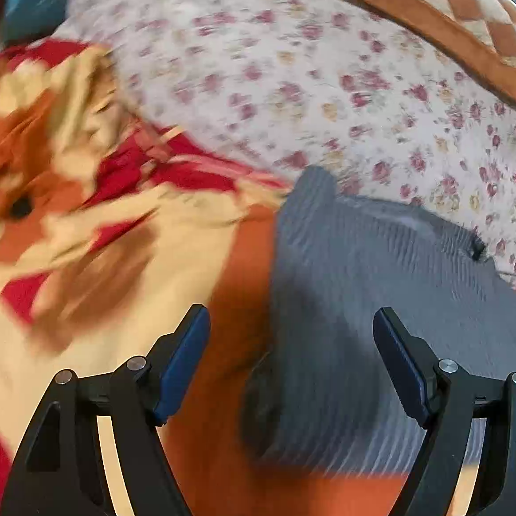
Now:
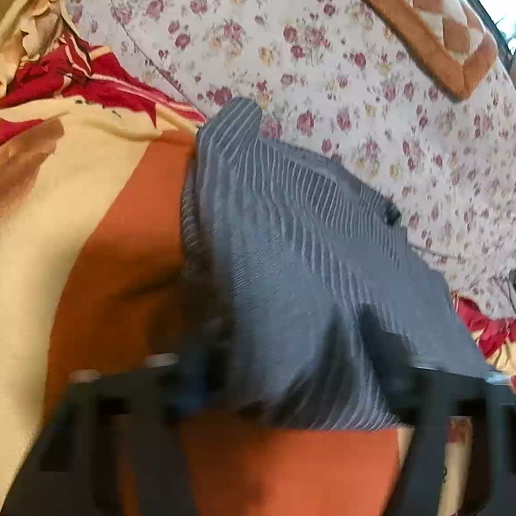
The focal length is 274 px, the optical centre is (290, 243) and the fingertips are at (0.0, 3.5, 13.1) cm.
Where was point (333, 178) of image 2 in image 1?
[414, 226]
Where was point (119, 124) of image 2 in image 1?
[208, 215]
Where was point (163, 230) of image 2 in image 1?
[259, 310]
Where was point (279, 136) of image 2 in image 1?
[357, 191]
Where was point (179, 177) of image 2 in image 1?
[271, 255]
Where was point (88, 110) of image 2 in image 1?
[176, 207]
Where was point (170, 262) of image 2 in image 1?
[265, 338]
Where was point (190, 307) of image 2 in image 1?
[272, 372]
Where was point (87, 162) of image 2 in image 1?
[187, 259]
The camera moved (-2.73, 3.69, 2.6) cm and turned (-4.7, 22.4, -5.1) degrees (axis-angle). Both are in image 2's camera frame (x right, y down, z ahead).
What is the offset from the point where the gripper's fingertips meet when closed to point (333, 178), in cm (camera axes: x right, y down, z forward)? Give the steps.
Match in image 1: (414, 226)
Lens distortion: small
Corrected for the turn = (414, 226) rotated by (4.7, -22.4, 5.1) degrees = (302, 211)
Disparity in y = 211 - 178 = 33 px
Pixels from centre = 211 - 243 = -32 px
Depth = (focal length · move down - pixels from centre · move ahead) / disparity = (274 · 3.69 - (-32) · 2.6) / 33 = (1011.06 - (-83.2)) / 33 = 1094.26 / 33 = 33.2 cm
Right of the camera ≈ 5.3 cm
Down from the camera ≈ -8.1 cm
From the fingertips = (right, down, depth) - fingertips = (5.3, -8.1, 33.2) - (0.0, 3.5, 13.1) = (5.3, -11.6, 20.1) cm
Between the fingers? no
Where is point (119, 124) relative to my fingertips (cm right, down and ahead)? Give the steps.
Match in image 1: (208, 215)
Lens distortion: too large to triangulate
Estimated depth ≈ 16.9 cm
Right of the camera ≈ -13.4 cm
Down from the camera ≈ -9.3 cm
From the fingertips = (right, down, depth) - fingertips = (-13.4, -9.3, 16.9) - (0.0, 3.5, 13.1) = (-13.4, -12.8, 3.8) cm
Between the fingers? no
